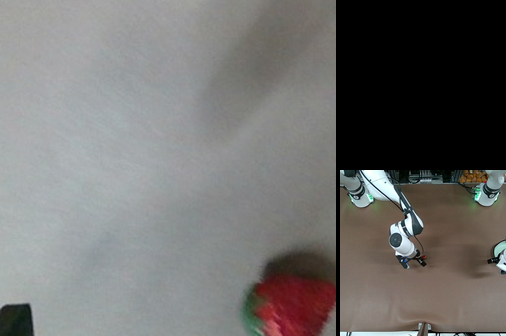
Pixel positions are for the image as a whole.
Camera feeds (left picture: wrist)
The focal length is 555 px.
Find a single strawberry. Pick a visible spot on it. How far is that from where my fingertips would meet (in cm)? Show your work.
Where the fingertips would meet: pixel (197, 309), depth ≈ 16.4 cm
Single strawberry: pixel (292, 315), depth ≈ 22.6 cm
Forward = object depth - fingertip depth = 22.6 - 16.4 = 6.2 cm
Right of the fingertips ≈ 3.5 cm
Down from the fingertips ≈ 2.5 cm
Straight-line distance = √(forward² + right² + down²) = √(6.2² + 3.5² + 2.5²) = 7.5 cm
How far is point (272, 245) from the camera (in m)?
0.233
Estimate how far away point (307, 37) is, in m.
0.201
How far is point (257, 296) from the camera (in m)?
0.236
